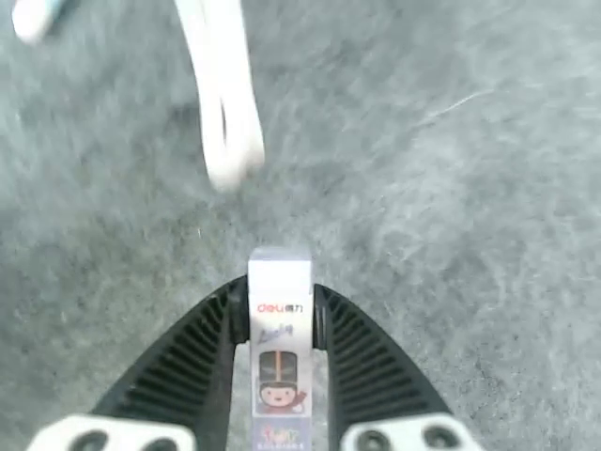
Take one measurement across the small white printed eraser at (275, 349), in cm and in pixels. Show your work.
Physical size ≈ 1.8 cm
Opposite edges: (250, 349), (312, 349)
Size in pixels = 312 − 250 = 62 px
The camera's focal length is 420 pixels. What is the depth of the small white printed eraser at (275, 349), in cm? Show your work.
Distance from the camera = focal length × physical size ÷ size in pixels = 420 × 1.8 ÷ 62 = 12.2 cm
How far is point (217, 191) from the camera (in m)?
0.202
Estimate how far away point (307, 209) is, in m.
0.208
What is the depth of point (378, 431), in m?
0.076
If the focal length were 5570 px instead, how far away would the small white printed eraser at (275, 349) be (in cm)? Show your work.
Distance from the camera = focal length × physical size ÷ size in pixels = 5570 × 1.8 ÷ 62 = 161.7 cm
